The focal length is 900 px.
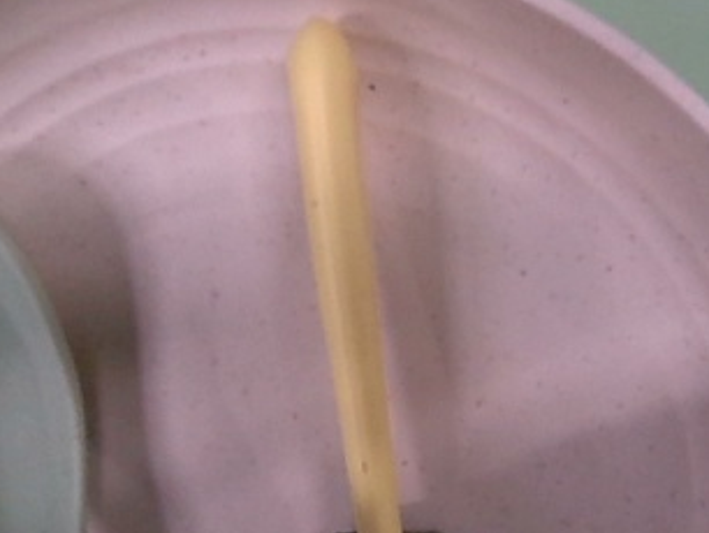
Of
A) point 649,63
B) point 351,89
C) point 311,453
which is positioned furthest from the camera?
point 311,453

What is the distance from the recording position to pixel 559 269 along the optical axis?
0.151 meters

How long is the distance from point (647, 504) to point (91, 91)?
0.394ft

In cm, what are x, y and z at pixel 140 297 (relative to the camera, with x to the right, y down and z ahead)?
(-3.8, 0.6, 16.7)

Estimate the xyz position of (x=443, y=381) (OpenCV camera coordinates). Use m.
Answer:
(0.016, 0.020, 0.158)

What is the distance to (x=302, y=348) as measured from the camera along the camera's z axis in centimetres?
16.3

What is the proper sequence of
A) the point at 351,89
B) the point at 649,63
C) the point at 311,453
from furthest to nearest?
the point at 311,453, the point at 351,89, the point at 649,63

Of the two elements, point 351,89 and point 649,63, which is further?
point 351,89

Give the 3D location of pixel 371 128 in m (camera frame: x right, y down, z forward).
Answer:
(0.003, -0.023, 0.152)

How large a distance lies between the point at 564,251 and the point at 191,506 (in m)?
0.085

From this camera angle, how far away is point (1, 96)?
0.155 metres

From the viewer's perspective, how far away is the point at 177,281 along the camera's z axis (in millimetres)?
165

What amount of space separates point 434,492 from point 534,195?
57mm

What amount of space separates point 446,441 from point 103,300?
67 mm

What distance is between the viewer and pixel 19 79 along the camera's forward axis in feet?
0.505

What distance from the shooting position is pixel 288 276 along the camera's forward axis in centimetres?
16.1

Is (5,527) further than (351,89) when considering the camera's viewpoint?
Yes

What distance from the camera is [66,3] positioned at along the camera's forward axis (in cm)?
14.2

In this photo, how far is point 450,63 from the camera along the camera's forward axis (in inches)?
5.70

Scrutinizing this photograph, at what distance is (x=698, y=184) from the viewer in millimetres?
134

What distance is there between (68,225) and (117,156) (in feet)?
0.052

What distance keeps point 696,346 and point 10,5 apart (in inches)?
4.80

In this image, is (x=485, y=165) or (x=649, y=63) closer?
(x=649, y=63)
